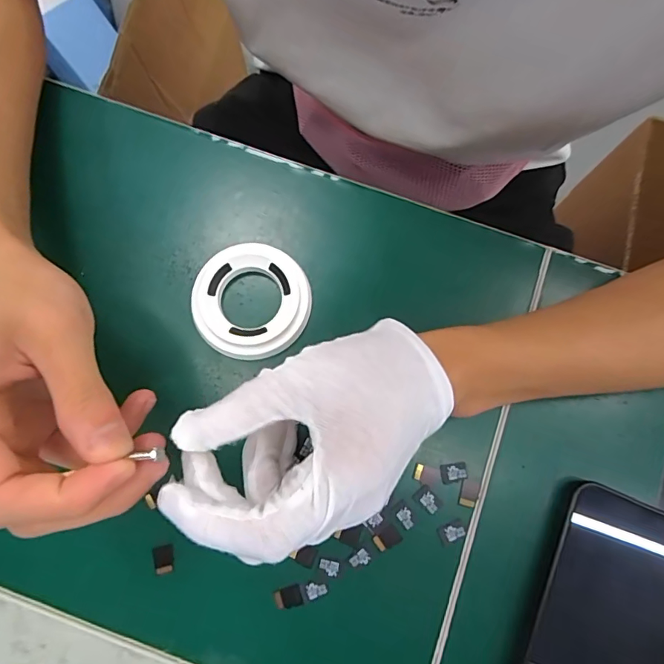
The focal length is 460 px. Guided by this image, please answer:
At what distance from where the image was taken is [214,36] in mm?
850

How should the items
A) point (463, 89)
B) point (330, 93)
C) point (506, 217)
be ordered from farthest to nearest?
point (506, 217), point (330, 93), point (463, 89)

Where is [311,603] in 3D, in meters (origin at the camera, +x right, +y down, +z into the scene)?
(-0.011, 0.150, 0.255)

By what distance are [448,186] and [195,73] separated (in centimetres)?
58.0

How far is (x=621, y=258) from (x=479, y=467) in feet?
1.566

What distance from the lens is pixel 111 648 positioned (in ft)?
0.812

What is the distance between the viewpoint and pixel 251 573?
25.9 centimetres

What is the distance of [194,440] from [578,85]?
0.987 feet

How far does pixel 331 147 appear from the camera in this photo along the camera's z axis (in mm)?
473

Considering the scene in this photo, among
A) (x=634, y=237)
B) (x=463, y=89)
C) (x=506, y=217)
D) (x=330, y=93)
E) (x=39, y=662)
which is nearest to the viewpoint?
(x=39, y=662)

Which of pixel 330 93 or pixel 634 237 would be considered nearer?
pixel 330 93

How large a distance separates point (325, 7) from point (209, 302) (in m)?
0.226

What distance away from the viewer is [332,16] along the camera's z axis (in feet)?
1.084

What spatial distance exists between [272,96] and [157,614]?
0.490 metres

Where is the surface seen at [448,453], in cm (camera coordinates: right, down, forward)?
(7.0, 7.3, 27.8)

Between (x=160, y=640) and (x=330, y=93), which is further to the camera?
(x=330, y=93)

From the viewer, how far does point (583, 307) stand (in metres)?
0.265

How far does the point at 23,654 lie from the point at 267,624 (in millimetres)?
132

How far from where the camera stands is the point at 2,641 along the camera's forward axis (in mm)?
250

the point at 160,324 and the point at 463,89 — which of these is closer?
the point at 160,324

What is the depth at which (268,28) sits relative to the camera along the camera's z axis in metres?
0.358

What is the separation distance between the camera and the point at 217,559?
26.1cm

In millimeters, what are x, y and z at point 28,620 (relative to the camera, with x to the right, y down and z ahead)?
(-164, 156, 250)
